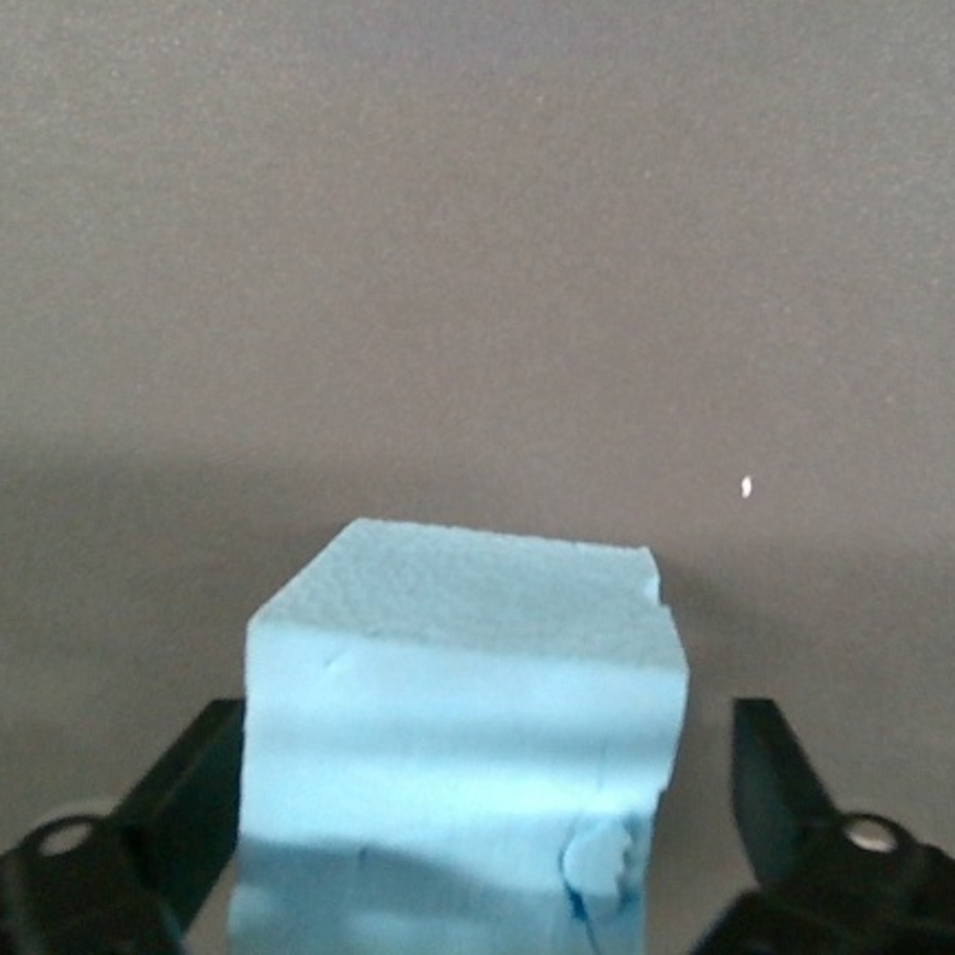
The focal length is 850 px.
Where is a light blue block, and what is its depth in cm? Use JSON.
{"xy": [466, 714], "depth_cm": 10.5}
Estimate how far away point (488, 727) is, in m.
0.105
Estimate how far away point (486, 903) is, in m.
0.108
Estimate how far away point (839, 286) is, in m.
0.155
